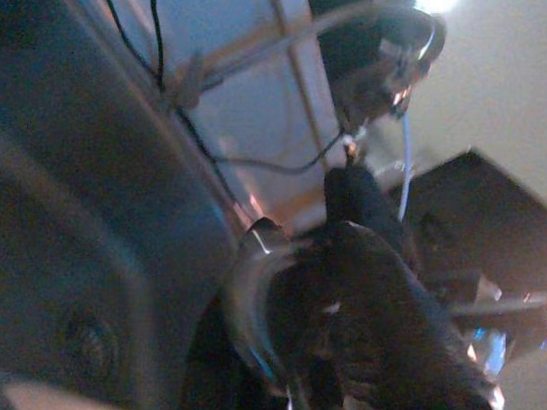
Would you say pixel column 254, row 90 or pixel column 20, row 188 is farther from the camera?
[A] pixel column 254, row 90 [B] pixel column 20, row 188

[A]

Camera-to-pixel column 213, row 137 range?
[A] 58.3 cm [B] 127.3 cm [C] 26.7 cm [D] 12.3 cm

[A]

Relative to the camera, is pixel column 178, row 154 farther off than pixel column 68, row 344?
[A] Yes [B] No

[A]

Find the depth of pixel column 151, row 121.
[A] 25.7 cm [B] 9.0 cm [C] 43.3 cm [D] 15.2 cm

[C]

I want to know how far pixel column 214, row 62 is from the camera.
[A] 46.8 cm [B] 91.6 cm [C] 179.3 cm

[A]

Based on this photo, what's the distance between pixel column 214, row 62 and pixel column 254, row 90?
[A] 4.2 cm [B] 1.9 cm [C] 0.9 cm [D] 9.1 cm

[D]

